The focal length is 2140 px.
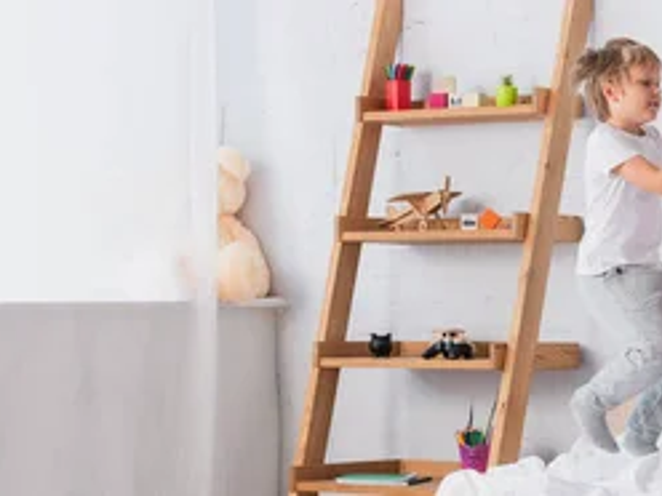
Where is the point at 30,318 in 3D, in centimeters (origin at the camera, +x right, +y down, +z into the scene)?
(-59, 14, 428)

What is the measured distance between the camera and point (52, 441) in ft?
14.3

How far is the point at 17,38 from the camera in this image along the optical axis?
14.0ft

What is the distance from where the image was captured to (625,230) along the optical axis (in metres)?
3.96

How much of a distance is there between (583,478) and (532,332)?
916mm

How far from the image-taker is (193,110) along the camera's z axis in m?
4.72

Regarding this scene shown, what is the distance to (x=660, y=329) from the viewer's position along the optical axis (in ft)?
12.6

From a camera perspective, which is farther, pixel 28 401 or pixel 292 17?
pixel 292 17

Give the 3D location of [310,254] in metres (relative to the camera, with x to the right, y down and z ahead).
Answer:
(-0.05, 0.02, 5.04)

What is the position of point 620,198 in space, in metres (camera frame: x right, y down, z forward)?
(0.54, -0.09, 3.98)

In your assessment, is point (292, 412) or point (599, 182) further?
point (292, 412)

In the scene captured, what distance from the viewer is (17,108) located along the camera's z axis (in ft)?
14.0

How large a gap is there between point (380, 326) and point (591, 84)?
1163mm

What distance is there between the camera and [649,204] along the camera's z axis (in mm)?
3994

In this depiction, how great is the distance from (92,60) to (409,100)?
728mm

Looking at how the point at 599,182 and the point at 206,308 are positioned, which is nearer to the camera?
the point at 599,182

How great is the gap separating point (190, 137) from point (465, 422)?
0.89 metres

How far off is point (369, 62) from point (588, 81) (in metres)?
0.90

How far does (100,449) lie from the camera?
4484 millimetres

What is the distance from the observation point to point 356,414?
5.00 meters

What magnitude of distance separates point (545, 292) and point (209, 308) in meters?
0.74
